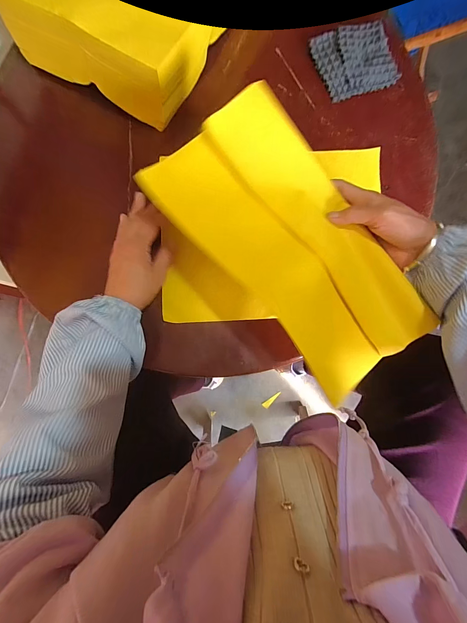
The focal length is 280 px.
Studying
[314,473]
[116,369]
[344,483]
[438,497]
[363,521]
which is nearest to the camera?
[363,521]

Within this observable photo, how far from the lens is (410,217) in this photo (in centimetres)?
30.4

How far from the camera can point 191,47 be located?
15.45 inches

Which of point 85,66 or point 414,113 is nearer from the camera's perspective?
point 85,66

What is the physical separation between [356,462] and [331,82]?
0.566 m

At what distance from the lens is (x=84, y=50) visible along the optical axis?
1.255 ft

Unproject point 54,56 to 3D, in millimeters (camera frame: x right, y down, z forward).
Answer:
(-269, -382, 427)

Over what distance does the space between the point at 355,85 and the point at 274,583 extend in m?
0.648

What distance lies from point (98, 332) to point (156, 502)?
7.29 inches

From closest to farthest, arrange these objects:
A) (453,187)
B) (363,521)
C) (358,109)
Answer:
(363,521) < (358,109) < (453,187)

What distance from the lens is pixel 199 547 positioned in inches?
7.54

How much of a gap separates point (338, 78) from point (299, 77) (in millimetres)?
64

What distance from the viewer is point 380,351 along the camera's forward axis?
35.2 centimetres

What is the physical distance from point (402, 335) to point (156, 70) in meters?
0.446

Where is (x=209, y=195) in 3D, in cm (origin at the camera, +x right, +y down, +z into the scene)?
(-2.7, -13.3, 32.5)

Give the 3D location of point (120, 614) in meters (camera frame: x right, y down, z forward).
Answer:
(-0.067, 0.179, 0.168)

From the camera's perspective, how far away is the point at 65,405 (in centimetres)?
29.4

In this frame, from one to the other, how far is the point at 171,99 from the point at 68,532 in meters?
0.537

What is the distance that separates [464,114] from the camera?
1106mm

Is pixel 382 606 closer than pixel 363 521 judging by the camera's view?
Yes

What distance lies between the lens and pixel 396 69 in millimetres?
475

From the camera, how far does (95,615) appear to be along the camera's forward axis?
0.520 feet

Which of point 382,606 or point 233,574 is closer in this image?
point 382,606
